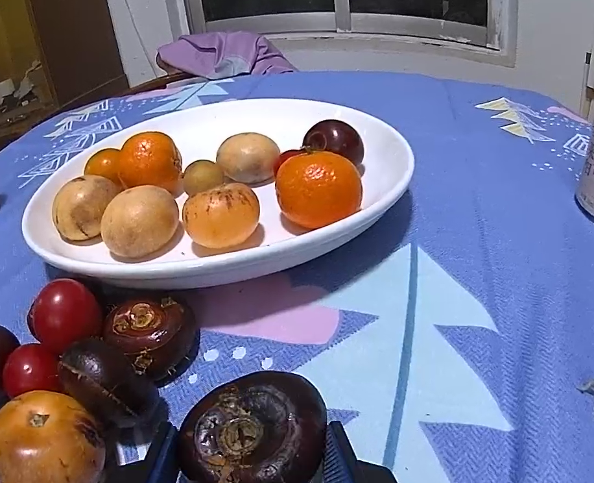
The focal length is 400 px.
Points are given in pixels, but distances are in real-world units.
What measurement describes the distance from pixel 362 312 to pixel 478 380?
61 mm

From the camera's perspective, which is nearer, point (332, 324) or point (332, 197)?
point (332, 324)

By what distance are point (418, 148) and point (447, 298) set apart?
0.189 m

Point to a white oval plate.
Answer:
(42, 239)

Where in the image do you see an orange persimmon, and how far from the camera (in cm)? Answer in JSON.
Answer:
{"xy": [46, 447], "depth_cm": 9.3}

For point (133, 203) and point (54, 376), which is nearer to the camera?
point (54, 376)

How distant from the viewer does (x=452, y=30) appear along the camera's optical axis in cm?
121.4

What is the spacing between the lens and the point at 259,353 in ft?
0.531

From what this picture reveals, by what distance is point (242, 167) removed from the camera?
256mm

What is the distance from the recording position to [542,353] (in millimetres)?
153

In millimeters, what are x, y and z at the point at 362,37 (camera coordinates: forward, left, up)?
(1226, -234, 702)

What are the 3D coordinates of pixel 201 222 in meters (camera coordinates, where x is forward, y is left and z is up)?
(0.187, 0.045, 0.010)

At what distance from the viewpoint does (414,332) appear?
168 mm

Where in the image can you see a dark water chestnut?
(253,439)

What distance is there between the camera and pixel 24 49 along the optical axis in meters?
0.957

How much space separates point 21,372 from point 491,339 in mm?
203

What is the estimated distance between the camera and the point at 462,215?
9.72 inches

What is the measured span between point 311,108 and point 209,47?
88.9 cm

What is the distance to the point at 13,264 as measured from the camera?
235mm

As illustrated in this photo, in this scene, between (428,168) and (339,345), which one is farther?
(428,168)
